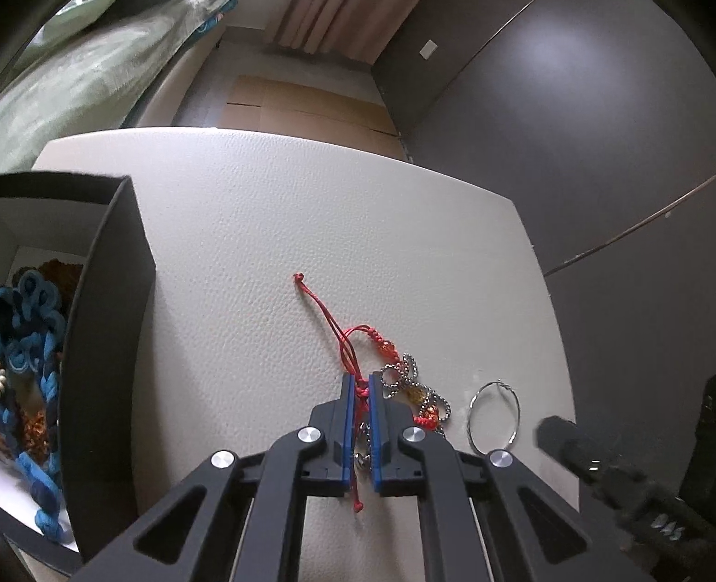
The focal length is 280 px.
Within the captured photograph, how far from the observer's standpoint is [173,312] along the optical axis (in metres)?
0.102

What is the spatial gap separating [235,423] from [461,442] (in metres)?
0.123

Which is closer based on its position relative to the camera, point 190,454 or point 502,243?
point 190,454

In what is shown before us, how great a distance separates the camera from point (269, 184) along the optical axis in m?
0.147

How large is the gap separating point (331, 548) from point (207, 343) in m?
0.109

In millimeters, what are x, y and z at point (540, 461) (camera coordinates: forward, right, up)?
(159, 145, -133)

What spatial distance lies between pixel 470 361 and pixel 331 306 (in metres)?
0.095

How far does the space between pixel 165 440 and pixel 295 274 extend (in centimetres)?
9.6

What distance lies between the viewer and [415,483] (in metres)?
0.062

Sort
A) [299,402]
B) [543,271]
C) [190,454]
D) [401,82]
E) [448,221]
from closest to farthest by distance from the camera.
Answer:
[190,454] → [299,402] → [448,221] → [543,271] → [401,82]

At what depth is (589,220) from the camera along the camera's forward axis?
17.10 inches

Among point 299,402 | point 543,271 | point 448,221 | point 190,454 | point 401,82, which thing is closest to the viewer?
point 190,454

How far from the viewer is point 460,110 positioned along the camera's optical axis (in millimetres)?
739

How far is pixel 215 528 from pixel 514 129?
0.850 metres

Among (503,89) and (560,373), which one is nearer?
(560,373)

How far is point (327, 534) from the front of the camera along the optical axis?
0.091 m

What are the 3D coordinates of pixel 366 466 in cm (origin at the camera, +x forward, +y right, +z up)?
(11.2, 0.4, -8.0)

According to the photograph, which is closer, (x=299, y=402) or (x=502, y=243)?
(x=299, y=402)

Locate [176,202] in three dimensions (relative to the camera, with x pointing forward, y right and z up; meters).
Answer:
(0.118, -0.092, 0.046)

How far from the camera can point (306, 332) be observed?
12.6 cm

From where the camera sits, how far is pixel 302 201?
15.3cm

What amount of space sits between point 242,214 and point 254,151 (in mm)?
50

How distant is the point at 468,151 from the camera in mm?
734
